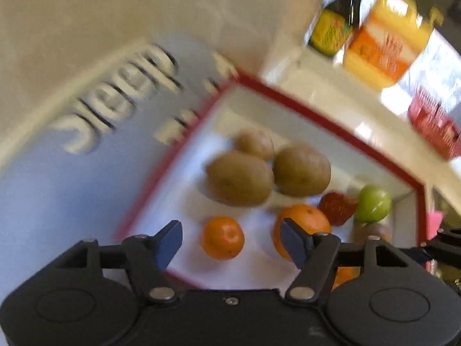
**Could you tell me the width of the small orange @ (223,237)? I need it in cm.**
3.6 centimeters

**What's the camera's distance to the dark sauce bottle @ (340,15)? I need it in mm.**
373 millimeters

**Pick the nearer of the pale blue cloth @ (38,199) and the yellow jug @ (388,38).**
the pale blue cloth

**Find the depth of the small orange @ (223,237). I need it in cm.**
18.7 centimeters

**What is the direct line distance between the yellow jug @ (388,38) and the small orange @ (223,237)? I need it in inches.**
18.9 inches

